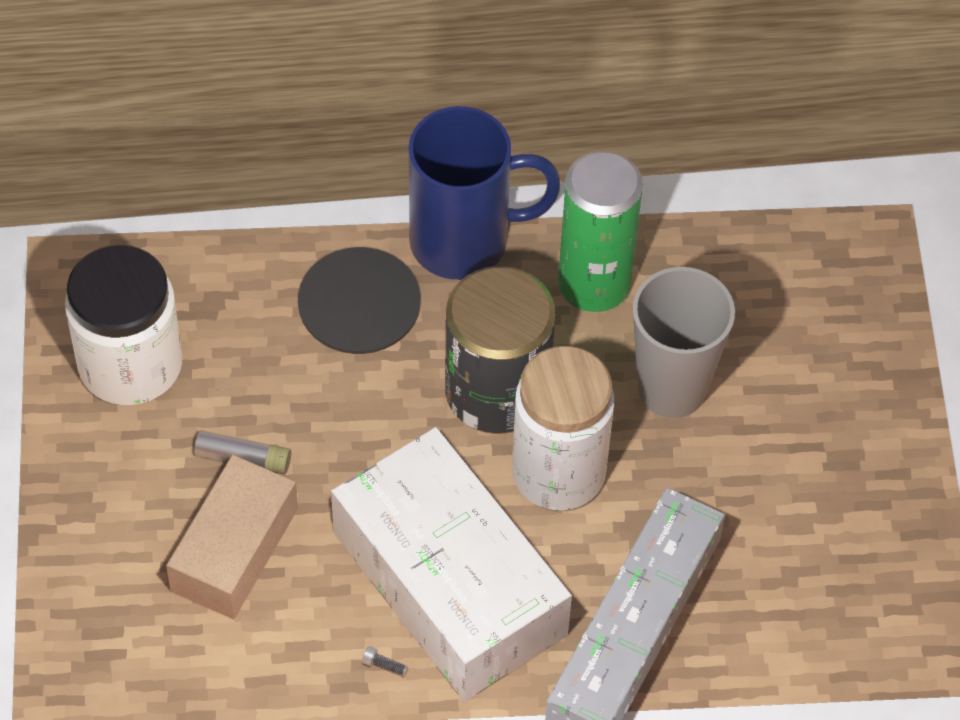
How far is the jar at <562, 428> from where the picture was taken?
Options: 9.0 ft | 6.1 ft
Answer:
6.1 ft
What depth does the camera see the point at <437, 682> at?
Options: 3.1 ft | 12.2 ft | 1.6 ft | 6.2 ft
Answer:
6.2 ft
The point at <262, 178> — depth?
Options: 5.9 ft | 9.3 ft
Answer:
9.3 ft
What's the depth of the battery at <243, 450> in this frame?
Options: 40.1 ft | 6.4 ft | 21.7 ft | 11.8 ft
Answer:
6.4 ft
the depth at the coaster at <359, 300>?
Options: 3.3 ft | 6.6 ft
Answer:
6.6 ft
The point at <563, 162> closer than the box at <232, 536>?
Options: Yes | No
Answer:
No
What's the distance between the box at <232, 536> and the battery at <243, 450>?
Options: 0.3 ft | 0.6 ft
Answer:
0.3 ft
